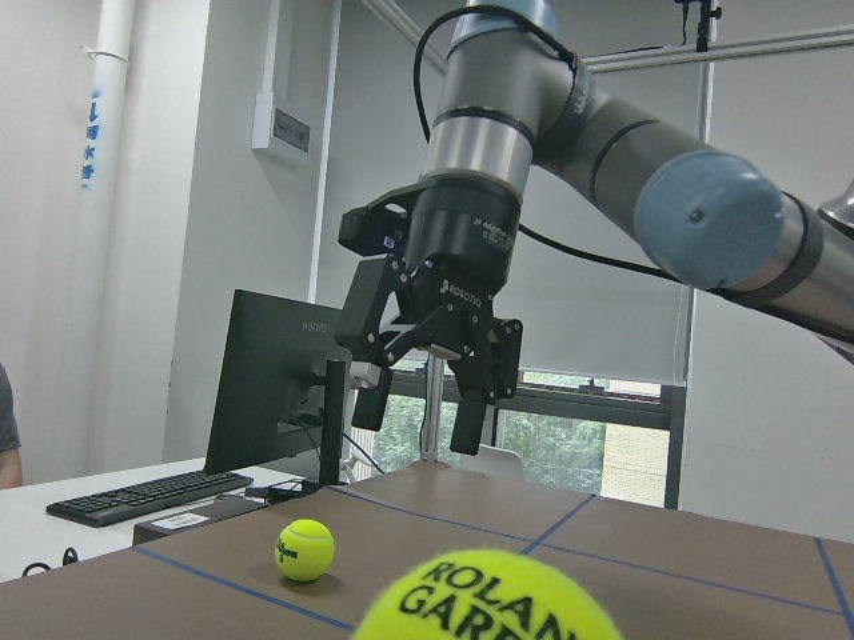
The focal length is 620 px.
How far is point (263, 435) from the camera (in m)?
1.17
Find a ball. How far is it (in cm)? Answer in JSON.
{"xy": [303, 552], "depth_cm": 70.2}
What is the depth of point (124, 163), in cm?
250.8
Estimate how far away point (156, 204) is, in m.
2.43
